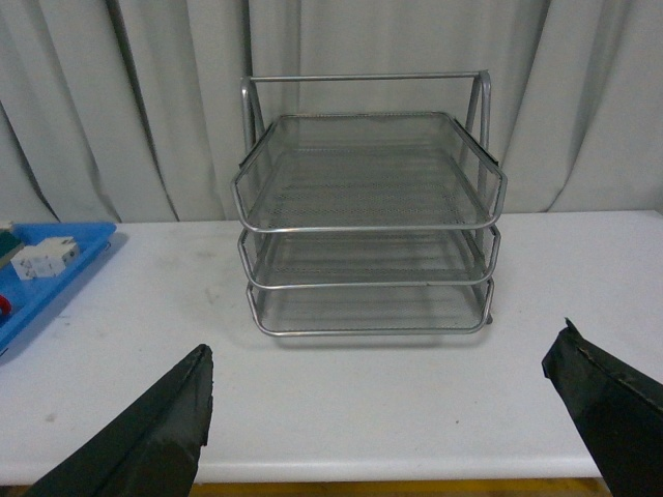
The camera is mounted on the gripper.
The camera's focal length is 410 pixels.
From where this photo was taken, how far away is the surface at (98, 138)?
The surface at (98, 138) sits about 639 millimeters away.
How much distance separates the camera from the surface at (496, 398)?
It's roughly 399 millimeters from the lens.
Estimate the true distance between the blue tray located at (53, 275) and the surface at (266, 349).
About 361 millimeters.
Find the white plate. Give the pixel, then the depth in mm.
I can't find the white plate in this picture.
